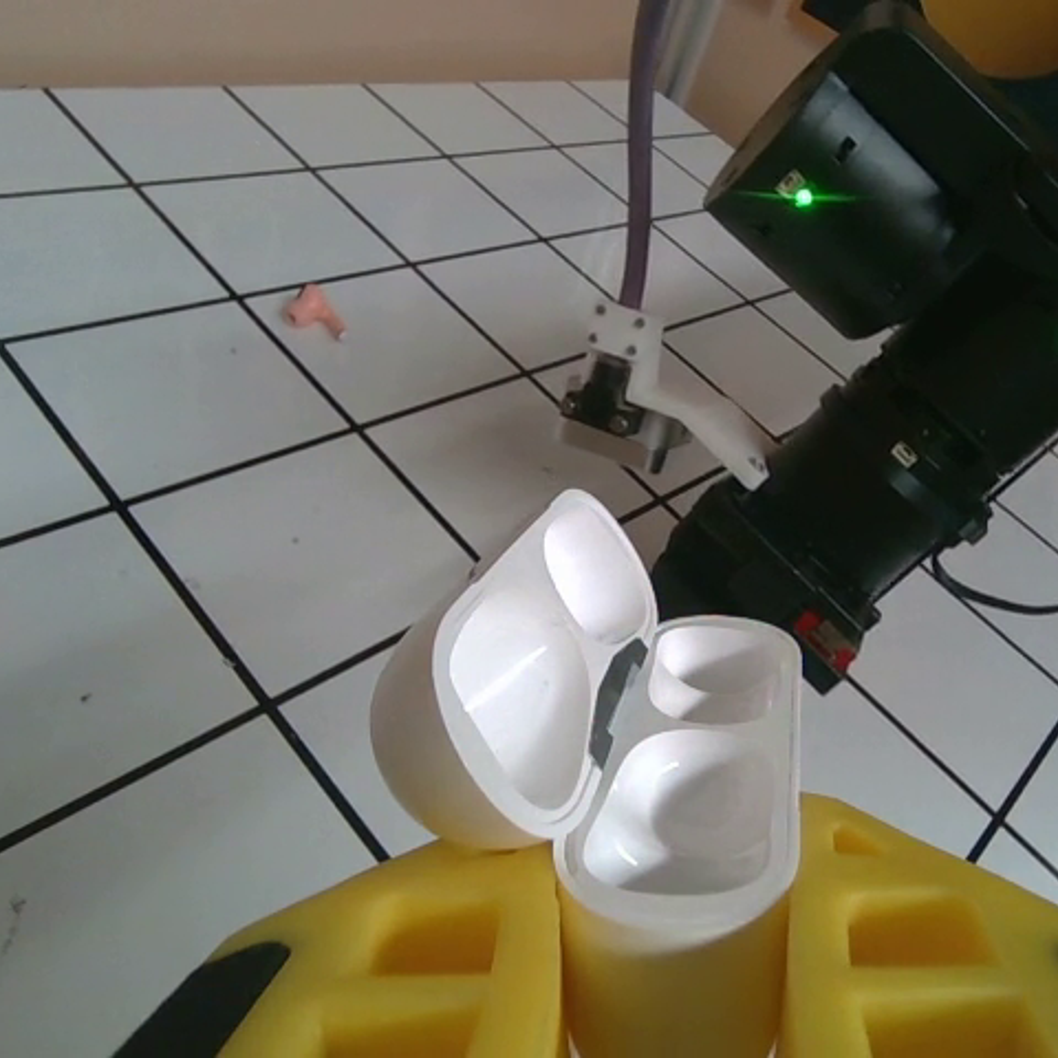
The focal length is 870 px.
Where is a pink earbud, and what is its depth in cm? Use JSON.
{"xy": [316, 311], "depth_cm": 41.5}
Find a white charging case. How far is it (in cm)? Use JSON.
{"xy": [686, 805], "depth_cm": 8.3}
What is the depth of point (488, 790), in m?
0.070
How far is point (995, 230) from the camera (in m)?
0.219
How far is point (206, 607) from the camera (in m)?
0.299
